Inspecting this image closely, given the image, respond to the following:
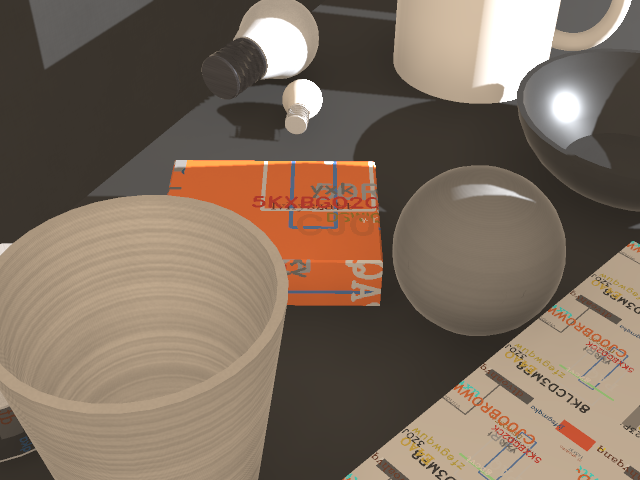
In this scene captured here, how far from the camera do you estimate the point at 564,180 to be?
0.40m

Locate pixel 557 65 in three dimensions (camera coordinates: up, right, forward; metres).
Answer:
(0.090, 0.123, 0.448)

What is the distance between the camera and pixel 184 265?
275mm

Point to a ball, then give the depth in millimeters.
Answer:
(479, 250), 308 millimeters

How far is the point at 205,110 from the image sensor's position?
0.48 metres

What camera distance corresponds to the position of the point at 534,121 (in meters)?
0.44

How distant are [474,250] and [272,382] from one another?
9.9 centimetres

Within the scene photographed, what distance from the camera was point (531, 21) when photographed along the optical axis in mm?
461

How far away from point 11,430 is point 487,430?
15.8 centimetres

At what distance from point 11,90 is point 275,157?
0.46 meters

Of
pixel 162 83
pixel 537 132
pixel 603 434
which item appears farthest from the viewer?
pixel 162 83

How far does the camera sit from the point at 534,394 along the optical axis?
0.29 meters

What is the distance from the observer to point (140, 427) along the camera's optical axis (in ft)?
0.68

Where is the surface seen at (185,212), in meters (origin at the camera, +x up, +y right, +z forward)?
(0.008, -0.041, 0.264)

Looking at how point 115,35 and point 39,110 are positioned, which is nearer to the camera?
point 39,110

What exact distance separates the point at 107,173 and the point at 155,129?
3.63 inches

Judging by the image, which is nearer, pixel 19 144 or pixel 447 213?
pixel 447 213

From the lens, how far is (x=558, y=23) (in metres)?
0.56
